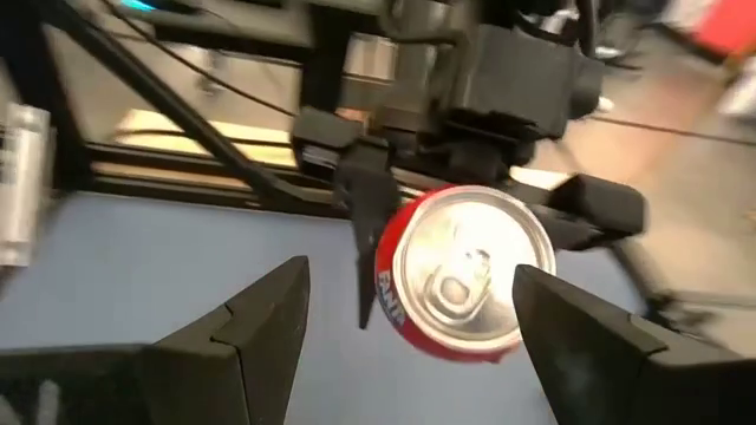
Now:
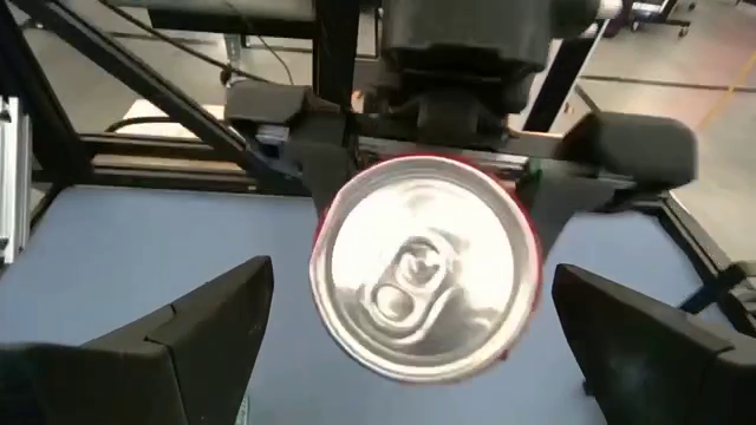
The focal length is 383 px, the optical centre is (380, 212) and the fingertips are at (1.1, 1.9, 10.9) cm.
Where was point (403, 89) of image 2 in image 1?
[442, 136]
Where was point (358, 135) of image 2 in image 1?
[393, 166]
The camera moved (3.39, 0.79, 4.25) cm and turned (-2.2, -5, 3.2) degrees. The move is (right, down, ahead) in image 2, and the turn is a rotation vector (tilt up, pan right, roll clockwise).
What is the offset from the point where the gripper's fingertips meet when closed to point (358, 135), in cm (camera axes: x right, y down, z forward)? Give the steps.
Same point in image 1: (393, 166)
Lens distortion: small
Corrected for the turn = (393, 166) rotated by (2.2, 5, -3.2) degrees = (424, 149)
Parallax in x = 424 − 358 = 66 px
Pixels from centre = 424 − 380 = 44 px
Depth = (focal length × move right − pixels from centre × move ahead) / parallax = (383 × 3.39 − 44 × 4.25) / 66 = (1298.37 − 187) / 66 = 1111.37 / 66 = 16.8 cm
Right of the camera = (x − centre x) × depth / focal length = (358 − 380) × 16.8 / 383 = -1.0 cm
Down from the camera = (y − centre y) × depth / focal length = (135 − 212) × 16.8 / 383 = -3.4 cm
From the fingertips = (right, down, depth) − fingertips = (-1.0, -3.4, 16.8) − (1.1, 1.9, 10.9) = (-2.1, -5.3, 5.9) cm
Between the fingers? no
